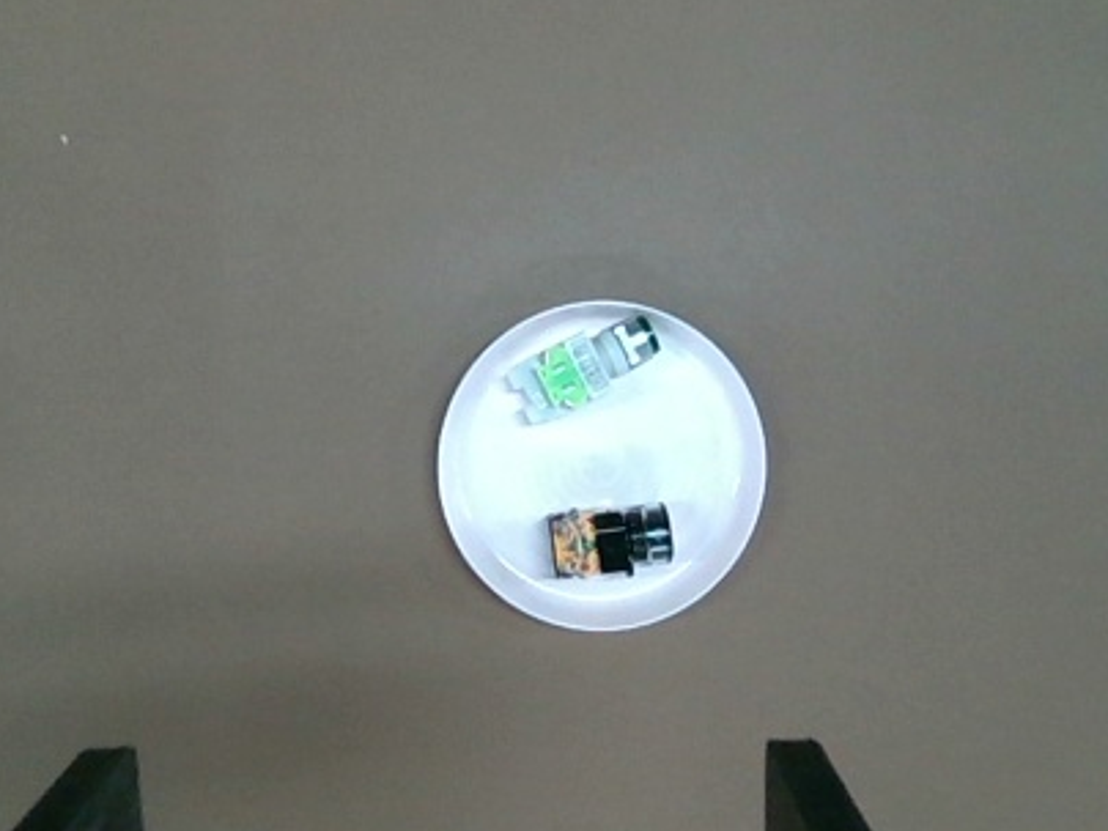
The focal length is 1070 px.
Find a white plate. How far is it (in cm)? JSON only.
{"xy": [676, 440], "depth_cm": 61.1}
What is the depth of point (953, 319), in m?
0.624
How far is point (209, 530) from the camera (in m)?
0.597
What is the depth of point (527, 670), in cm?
60.8
